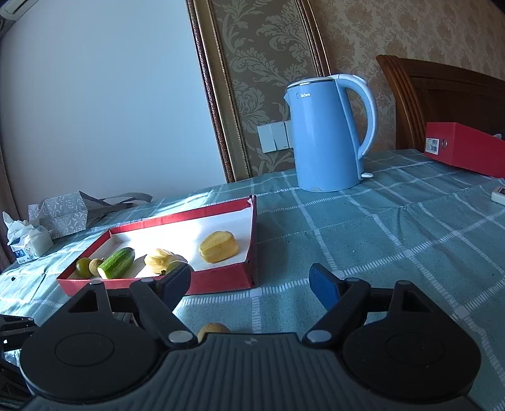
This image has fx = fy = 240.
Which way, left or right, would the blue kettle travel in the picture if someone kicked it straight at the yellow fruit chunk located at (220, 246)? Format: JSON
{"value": "left"}
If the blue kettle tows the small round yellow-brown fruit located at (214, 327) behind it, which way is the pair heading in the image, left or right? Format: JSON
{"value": "right"}
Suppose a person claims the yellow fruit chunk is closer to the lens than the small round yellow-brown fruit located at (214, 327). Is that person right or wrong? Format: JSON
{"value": "wrong"}
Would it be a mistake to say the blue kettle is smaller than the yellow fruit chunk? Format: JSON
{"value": "yes"}
